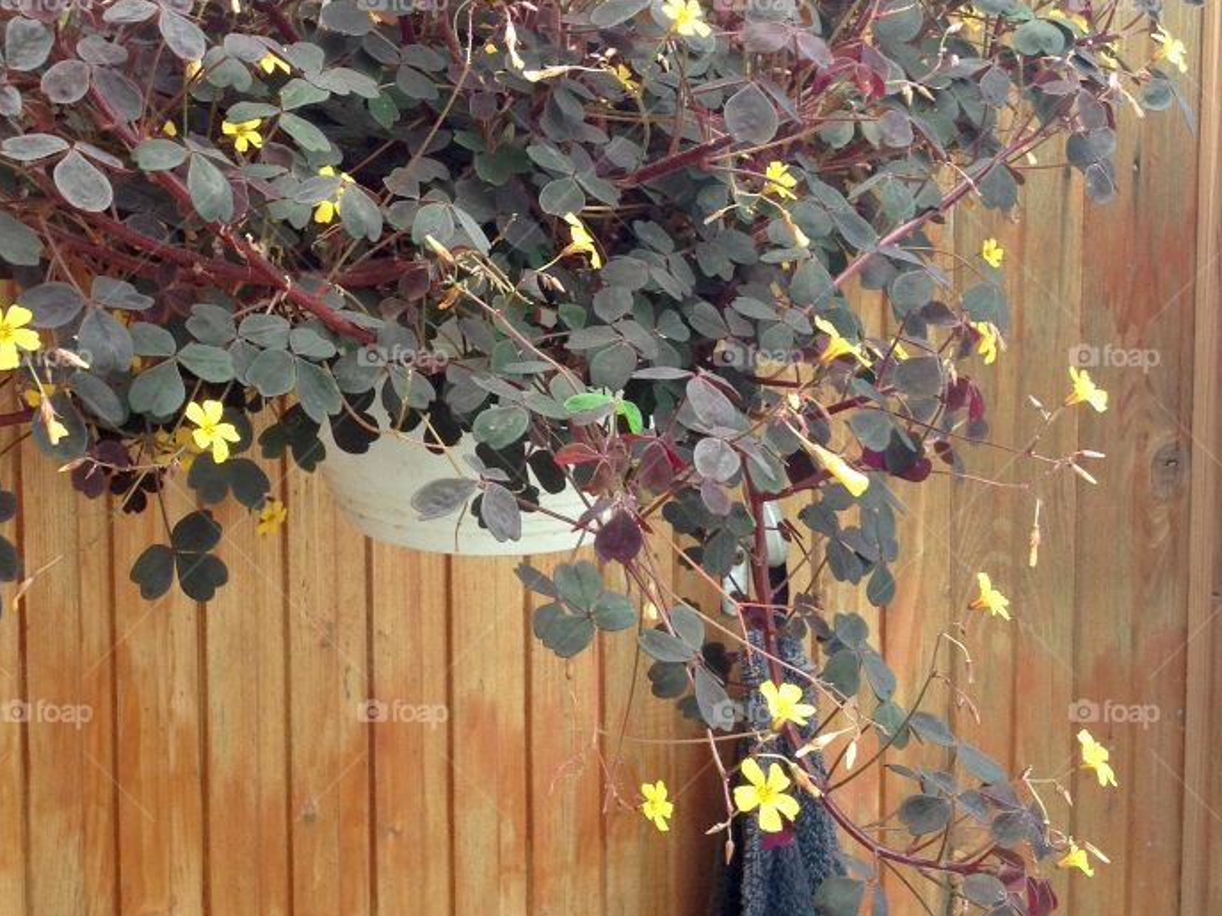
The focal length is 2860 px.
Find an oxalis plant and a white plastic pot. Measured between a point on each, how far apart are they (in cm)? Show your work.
Oxalis plant: pixel (490, 194), depth ≈ 95.2 cm
White plastic pot: pixel (456, 534), depth ≈ 95.2 cm
Gap across the image ≈ 11.3 cm
Depth gap = 95.2 - 95.2 = 0.0 cm
Distance = √(gap across the image² + depth gap²) = √(11.3² + 0.0²) = 11.3 cm
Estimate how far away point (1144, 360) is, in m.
1.233
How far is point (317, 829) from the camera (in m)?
1.211
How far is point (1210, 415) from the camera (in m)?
1.240
